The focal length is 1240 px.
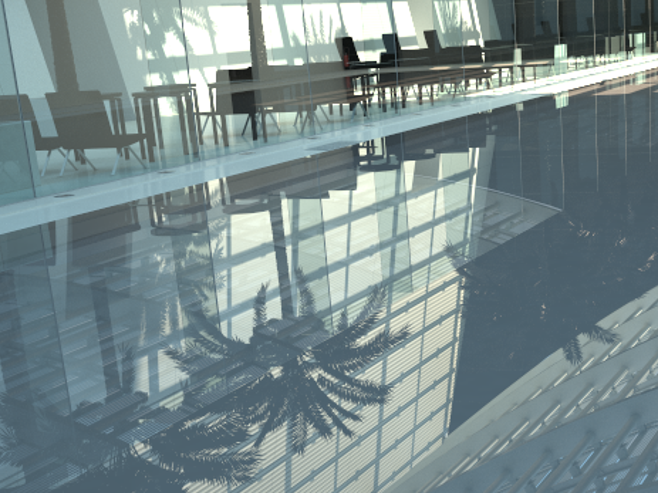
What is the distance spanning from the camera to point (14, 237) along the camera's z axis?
9869 mm

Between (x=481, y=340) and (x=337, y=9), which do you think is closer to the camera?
(x=481, y=340)

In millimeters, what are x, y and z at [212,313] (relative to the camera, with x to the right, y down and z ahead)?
(-600, 351, 6506)

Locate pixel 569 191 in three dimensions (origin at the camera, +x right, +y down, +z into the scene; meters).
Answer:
(1.93, -0.44, 10.03)

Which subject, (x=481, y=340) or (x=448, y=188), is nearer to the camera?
(x=481, y=340)

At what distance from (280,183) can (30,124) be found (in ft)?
7.68

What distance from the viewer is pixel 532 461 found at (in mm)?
3854

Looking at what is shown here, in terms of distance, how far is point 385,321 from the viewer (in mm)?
5975

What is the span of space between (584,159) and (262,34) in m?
5.20

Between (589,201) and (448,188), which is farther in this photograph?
(448,188)

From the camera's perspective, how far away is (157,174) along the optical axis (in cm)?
1348

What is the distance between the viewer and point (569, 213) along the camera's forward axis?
29.1ft

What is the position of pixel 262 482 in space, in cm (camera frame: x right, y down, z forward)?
(-21, 74, 389)

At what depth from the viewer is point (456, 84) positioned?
21.6 m

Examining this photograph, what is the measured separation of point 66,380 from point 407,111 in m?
14.8

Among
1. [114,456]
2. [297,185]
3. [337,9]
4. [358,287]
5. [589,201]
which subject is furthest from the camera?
[337,9]

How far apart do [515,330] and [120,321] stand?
2113 millimetres

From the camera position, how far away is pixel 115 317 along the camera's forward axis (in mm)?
6604

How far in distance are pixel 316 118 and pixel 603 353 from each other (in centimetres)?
1223

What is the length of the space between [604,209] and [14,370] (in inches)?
188

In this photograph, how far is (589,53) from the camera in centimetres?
2892

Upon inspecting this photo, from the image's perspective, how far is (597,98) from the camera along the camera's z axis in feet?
68.2

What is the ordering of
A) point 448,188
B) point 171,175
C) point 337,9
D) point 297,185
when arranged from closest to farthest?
point 448,188, point 297,185, point 171,175, point 337,9
